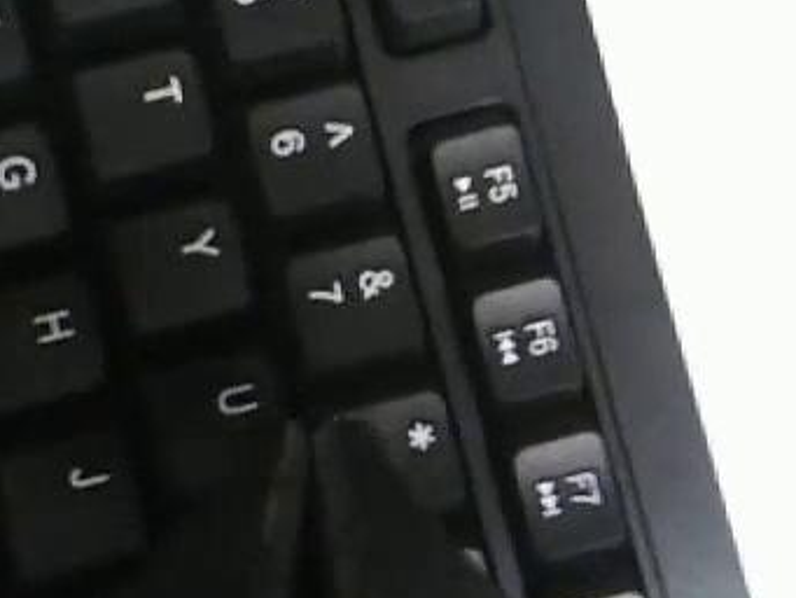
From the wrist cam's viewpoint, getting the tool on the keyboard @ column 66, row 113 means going up.
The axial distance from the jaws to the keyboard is three centimetres.
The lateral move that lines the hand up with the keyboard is three centimetres left.
